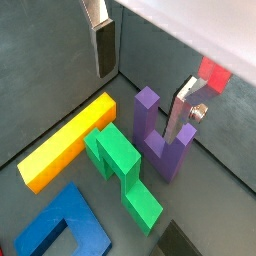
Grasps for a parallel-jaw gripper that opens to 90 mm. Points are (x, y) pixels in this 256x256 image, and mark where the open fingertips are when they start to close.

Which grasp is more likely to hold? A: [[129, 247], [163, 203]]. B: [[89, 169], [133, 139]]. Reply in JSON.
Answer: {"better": "B", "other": "off_balance"}

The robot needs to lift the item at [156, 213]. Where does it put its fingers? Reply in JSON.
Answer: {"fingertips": [[99, 176], [134, 146]]}

